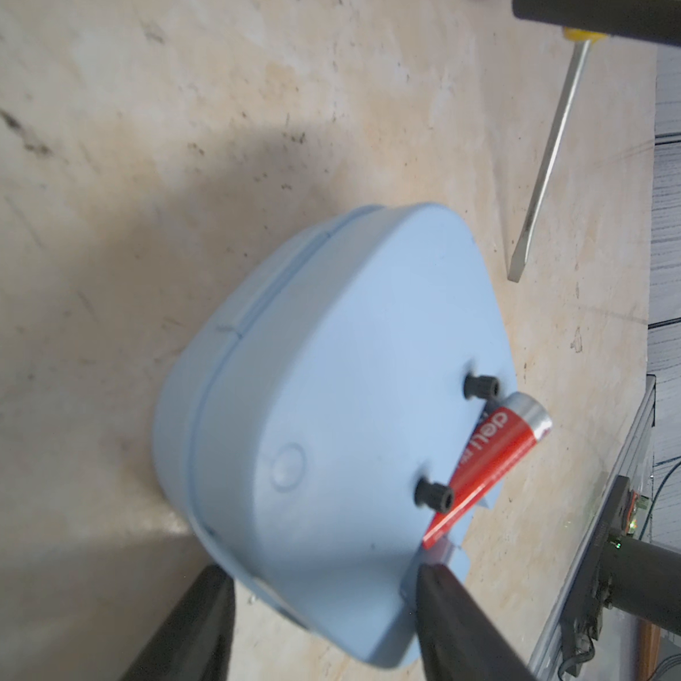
Q: Figure out the three-component gripper-frame offset to the red battery.
A: Shift 5.3 cm to the right, 2.6 cm up and 2.1 cm forward.
